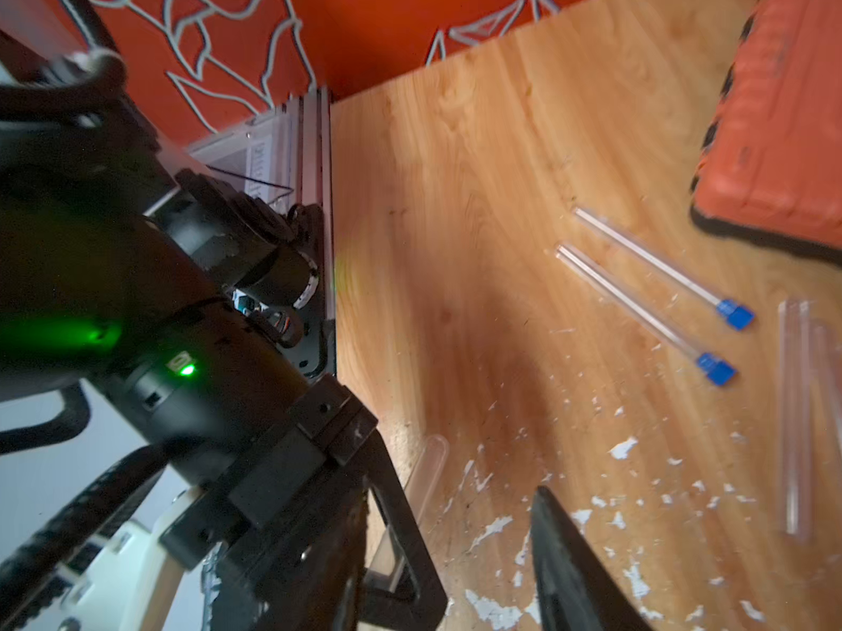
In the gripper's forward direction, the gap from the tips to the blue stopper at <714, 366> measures 0.148 meters.
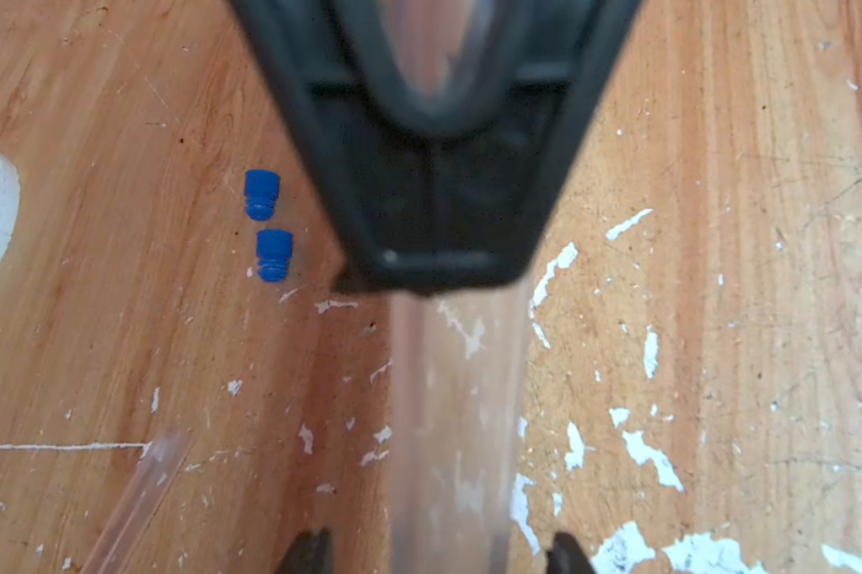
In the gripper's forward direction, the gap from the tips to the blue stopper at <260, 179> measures 0.194 meters.
